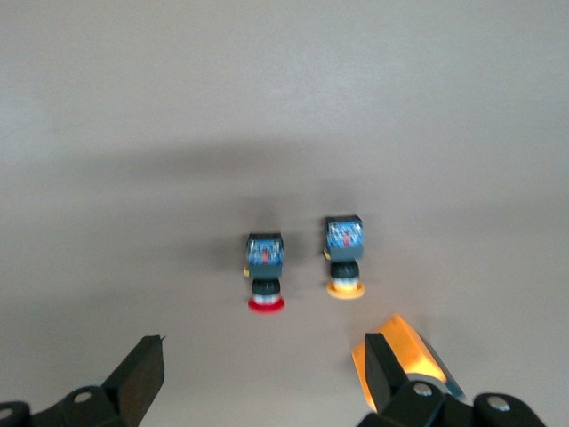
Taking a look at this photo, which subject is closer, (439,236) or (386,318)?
(439,236)

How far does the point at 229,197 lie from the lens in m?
0.34

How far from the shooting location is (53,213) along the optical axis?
343 mm

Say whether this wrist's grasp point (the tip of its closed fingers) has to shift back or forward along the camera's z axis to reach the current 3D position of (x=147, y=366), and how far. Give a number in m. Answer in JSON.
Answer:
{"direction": "back", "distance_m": 0.032}

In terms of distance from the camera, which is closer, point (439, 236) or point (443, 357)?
point (439, 236)

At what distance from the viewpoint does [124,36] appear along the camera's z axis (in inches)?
11.84

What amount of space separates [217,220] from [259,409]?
0.793 feet

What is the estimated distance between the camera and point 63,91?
0.31m

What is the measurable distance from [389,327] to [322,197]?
0.16 meters

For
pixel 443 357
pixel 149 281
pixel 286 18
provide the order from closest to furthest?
pixel 286 18 → pixel 149 281 → pixel 443 357

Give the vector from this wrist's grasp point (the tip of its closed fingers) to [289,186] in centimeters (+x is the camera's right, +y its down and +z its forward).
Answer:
(1.4, -8.8, 17.8)

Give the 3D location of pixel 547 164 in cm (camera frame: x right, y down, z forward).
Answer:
(26.1, -5.1, 34.1)

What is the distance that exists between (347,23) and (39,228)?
0.36 meters

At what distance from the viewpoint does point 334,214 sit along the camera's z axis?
350 millimetres

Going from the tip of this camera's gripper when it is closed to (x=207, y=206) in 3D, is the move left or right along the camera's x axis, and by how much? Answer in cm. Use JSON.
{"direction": "left", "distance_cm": 6.8}

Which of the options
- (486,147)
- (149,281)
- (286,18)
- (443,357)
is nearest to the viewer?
(286,18)

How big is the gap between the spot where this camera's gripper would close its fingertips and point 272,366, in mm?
260

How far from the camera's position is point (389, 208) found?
1.147ft

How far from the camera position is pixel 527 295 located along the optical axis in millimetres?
380

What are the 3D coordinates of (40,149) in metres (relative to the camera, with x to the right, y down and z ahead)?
(-0.235, -0.062, 0.326)

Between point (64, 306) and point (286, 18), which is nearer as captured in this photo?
point (286, 18)

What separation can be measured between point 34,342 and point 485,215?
20.07 inches

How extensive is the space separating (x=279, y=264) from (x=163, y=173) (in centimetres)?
14.4

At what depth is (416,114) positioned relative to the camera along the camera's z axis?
12.80 inches

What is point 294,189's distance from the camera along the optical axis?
342 millimetres

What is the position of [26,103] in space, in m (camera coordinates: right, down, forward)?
(-0.240, -0.103, 0.314)
